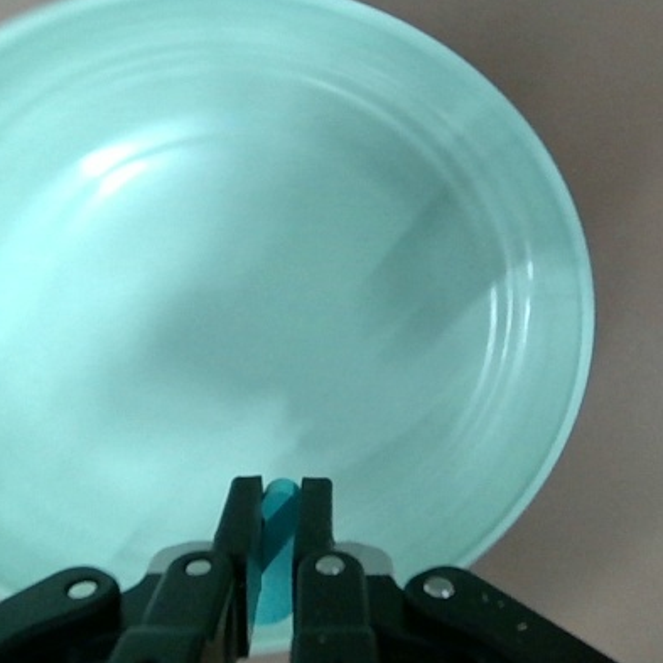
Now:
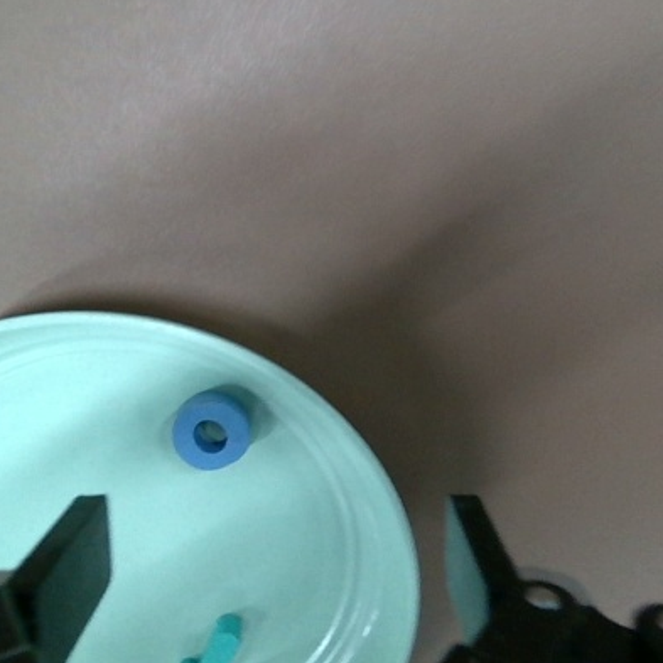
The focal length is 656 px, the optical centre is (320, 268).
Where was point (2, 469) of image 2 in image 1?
[59, 276]
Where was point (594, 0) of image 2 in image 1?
out of view
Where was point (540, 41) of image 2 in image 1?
out of view
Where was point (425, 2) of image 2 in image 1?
out of view
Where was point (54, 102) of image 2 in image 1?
out of view
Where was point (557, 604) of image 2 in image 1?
on the gripper
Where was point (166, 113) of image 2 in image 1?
out of view
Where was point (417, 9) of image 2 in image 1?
out of view
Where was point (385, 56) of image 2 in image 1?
out of view
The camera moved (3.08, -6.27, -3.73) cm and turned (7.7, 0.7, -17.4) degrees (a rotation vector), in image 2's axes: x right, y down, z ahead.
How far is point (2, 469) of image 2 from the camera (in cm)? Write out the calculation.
Same point in image 1: (59, 276)
Lens distortion: small
With the camera's turn undone = (59, 276) rotated by (-7.7, -0.7, 17.4) degrees = (45, 283)
Parallax in y = 283 − 469 = -186 px
Pixels from centre = 283 − 268 = 15 px
Depth = (focal length × move down − pixels from centre × move ahead) / parallax = (656 × (-6.27) − 15 × (-3.73)) / (-186) = (-4113.12 − (-55.95)) / (-186) = -4057.17 / (-186) = 21.8 cm
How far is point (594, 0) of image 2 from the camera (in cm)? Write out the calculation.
Same point in image 1: out of view, so can't triangulate
Depth ≈ 19.3 cm
